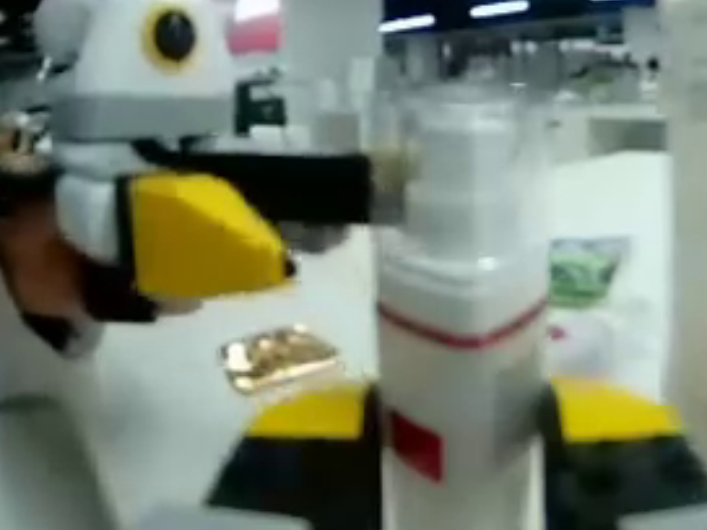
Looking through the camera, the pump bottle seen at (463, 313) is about 0.089 m away.
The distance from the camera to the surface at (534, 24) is 4.749 m.
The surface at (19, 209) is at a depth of 0.177 m.
